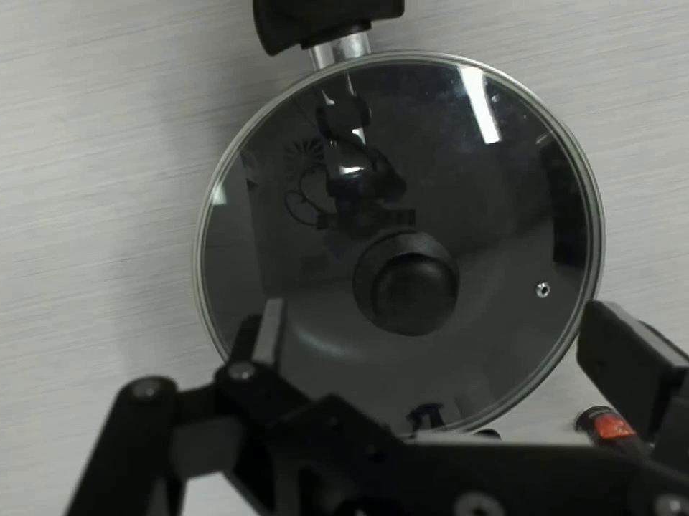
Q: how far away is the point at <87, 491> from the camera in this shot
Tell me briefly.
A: Close to 0.082 m.
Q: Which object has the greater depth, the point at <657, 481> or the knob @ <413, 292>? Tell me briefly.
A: The knob @ <413, 292> is more distant.
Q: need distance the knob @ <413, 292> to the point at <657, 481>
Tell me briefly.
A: That's roughly 0.205 m.
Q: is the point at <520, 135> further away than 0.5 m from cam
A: no
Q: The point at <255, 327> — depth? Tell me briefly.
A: It's 0.139 m away.
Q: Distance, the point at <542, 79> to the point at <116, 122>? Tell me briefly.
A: I get 0.328 m.
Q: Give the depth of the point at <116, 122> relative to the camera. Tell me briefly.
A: Approximately 0.399 m.
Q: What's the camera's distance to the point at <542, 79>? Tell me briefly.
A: About 0.407 m.
